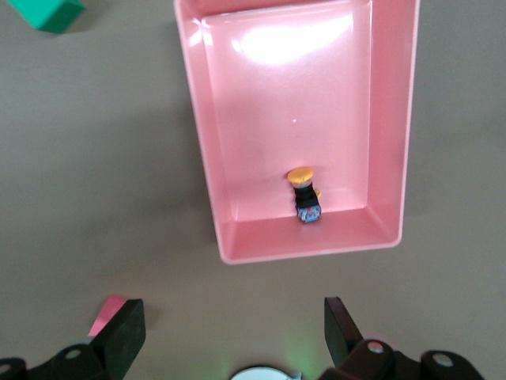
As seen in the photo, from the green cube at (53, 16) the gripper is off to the right.
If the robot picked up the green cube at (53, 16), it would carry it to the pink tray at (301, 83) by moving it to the right in the frame.
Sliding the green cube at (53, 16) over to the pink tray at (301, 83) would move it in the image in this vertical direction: down.
